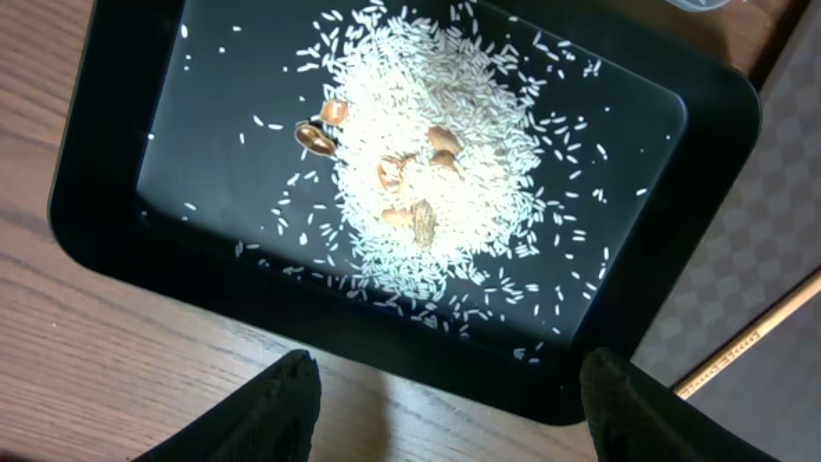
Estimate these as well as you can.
Does reaching the black tray at [667, 103] mean moving the hand left or right?
=> I'm going with right.
how much further does the gripper need to advance to be level with the black tray at [667, 103]
=> 6.2 inches forward.
